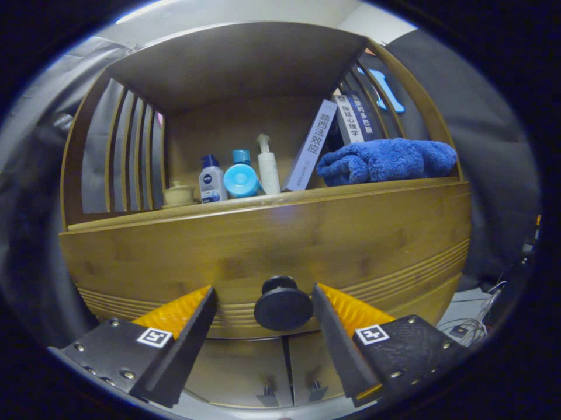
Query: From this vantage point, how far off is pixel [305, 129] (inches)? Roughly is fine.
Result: Around 21in
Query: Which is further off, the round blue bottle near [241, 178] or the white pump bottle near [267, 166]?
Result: The white pump bottle
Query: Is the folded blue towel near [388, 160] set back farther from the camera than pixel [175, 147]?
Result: No
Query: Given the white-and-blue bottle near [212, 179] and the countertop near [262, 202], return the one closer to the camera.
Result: The countertop
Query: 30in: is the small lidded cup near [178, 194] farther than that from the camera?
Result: No
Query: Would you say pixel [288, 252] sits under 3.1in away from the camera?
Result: No
